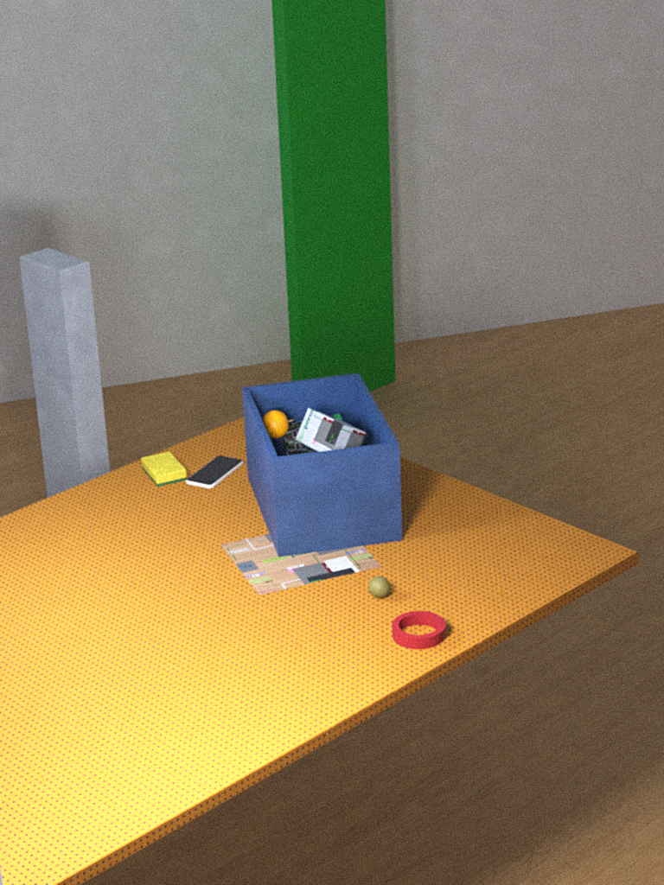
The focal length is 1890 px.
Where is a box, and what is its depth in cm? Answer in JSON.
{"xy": [328, 432], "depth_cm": 392.1}
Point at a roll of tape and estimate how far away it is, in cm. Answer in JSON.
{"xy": [421, 639], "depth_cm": 351.4}
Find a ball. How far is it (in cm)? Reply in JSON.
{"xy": [379, 587], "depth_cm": 367.7}
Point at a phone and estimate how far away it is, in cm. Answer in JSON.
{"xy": [214, 472], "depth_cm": 422.3}
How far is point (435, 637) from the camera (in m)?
3.523
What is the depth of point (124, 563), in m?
3.871
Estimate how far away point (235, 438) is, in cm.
440.0
